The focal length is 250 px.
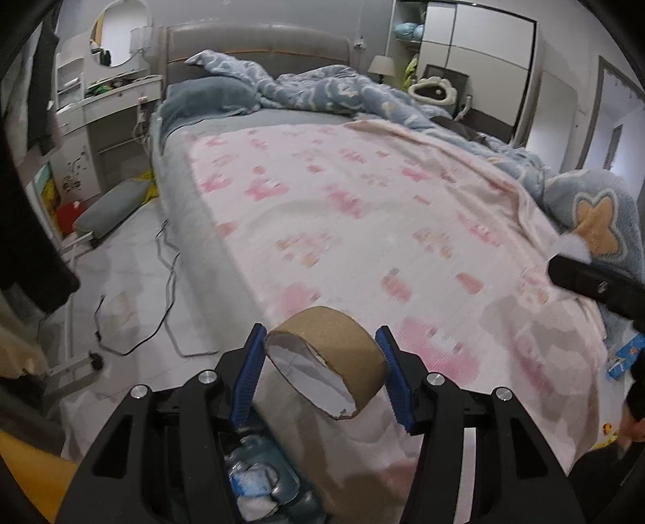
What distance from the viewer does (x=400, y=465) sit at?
0.345 ft

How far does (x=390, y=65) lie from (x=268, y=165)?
2315mm

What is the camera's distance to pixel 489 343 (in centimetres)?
15.9

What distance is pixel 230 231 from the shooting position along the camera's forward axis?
252 millimetres

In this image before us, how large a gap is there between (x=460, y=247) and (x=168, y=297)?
774mm

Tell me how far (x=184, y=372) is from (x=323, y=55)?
211.9cm

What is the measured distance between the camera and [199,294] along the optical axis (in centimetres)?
30.9

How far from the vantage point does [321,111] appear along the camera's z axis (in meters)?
0.84

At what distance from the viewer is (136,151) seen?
3.782 ft

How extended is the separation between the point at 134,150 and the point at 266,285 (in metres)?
1.68

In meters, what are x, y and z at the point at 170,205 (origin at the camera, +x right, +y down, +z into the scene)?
(-0.399, -0.163, 0.556)

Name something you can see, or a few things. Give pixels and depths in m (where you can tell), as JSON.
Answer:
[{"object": "grey cushion", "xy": [108, 209]}, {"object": "brown cardboard tape ring", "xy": [342, 342]}, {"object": "pink patterned blanket", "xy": [363, 209], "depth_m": 0.286}, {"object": "rumpled blue duvet", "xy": [342, 96], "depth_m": 0.753}, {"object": "blue liner", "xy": [262, 475], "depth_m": 0.346}]

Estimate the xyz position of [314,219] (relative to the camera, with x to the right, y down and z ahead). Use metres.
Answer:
(-0.007, -0.051, 0.264)

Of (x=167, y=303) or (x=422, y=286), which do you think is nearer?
(x=422, y=286)

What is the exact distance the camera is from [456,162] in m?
0.39

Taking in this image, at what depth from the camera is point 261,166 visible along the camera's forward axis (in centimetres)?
36.5

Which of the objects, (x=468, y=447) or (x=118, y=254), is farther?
(x=118, y=254)

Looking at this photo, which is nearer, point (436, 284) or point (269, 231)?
point (436, 284)
